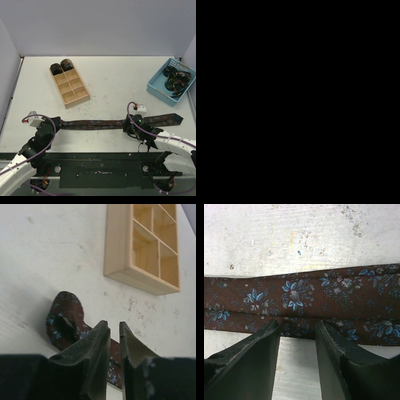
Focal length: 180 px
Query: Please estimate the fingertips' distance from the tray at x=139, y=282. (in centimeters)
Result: 16.6 cm
